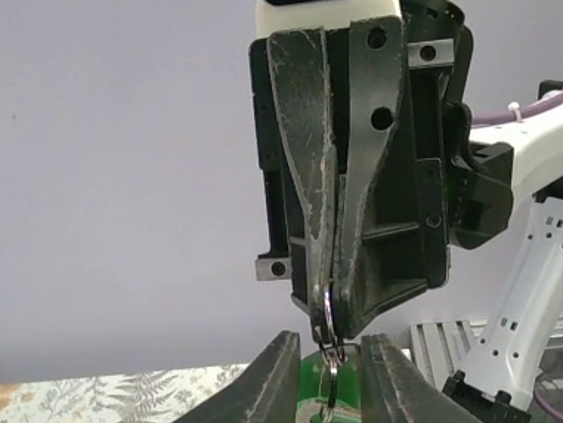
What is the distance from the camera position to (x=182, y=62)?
2.396 ft

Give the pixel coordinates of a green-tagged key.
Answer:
[333,405]

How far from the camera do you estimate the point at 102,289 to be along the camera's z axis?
0.867 metres

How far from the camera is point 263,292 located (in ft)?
2.789

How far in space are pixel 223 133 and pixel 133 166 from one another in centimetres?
13.0

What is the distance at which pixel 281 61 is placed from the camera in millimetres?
214

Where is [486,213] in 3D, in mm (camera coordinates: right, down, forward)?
(120, 1, 326)

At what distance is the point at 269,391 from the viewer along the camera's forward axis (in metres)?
0.098

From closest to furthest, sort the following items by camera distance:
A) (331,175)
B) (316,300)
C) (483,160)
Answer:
(316,300), (331,175), (483,160)

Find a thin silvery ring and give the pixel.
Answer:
[330, 321]

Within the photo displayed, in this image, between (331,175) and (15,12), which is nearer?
(331,175)

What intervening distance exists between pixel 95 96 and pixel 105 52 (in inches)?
2.23

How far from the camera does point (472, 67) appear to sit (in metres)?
0.690

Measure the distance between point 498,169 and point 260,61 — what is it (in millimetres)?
187

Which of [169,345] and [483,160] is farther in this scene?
[169,345]

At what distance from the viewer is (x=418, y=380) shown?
0.337 ft

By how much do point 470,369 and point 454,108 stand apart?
291 millimetres

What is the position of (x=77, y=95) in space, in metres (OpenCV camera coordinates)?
(-0.250, -0.141, 0.757)

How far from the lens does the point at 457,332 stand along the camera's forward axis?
0.819 m
